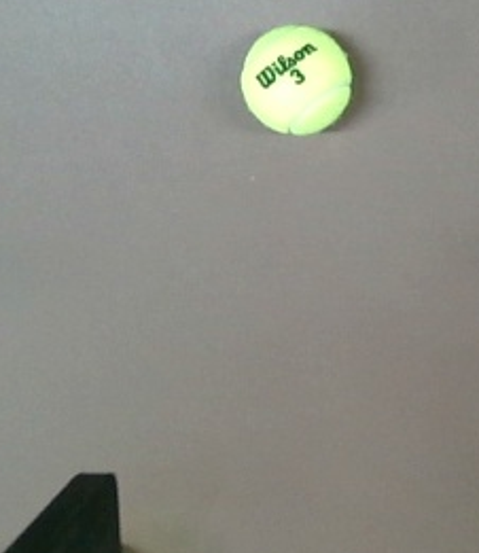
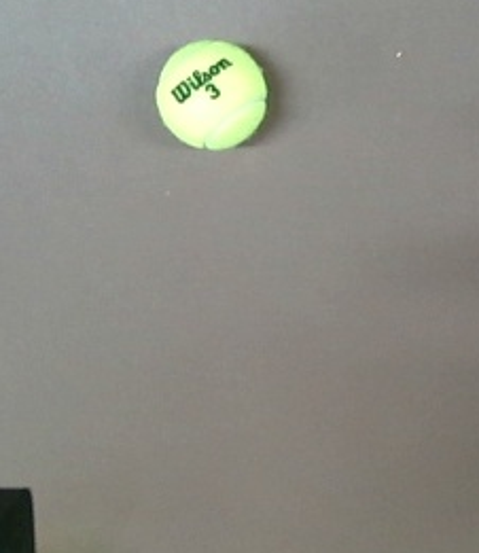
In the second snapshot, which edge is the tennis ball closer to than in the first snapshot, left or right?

left

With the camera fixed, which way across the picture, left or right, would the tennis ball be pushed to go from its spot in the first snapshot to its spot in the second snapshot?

left

